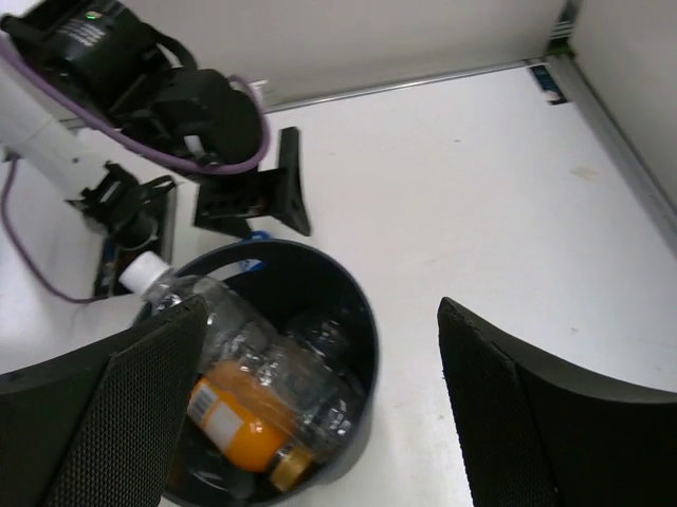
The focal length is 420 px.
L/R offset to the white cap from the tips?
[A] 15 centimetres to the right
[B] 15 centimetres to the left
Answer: [B] 15 centimetres to the left
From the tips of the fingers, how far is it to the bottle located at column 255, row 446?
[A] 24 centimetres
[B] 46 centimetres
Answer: [A] 24 centimetres
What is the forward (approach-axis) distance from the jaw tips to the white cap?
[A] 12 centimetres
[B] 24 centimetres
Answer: [A] 12 centimetres
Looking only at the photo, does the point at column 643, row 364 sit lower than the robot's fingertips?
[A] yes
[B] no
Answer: [A] yes
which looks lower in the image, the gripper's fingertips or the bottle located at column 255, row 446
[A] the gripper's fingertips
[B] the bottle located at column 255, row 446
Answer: [B] the bottle located at column 255, row 446
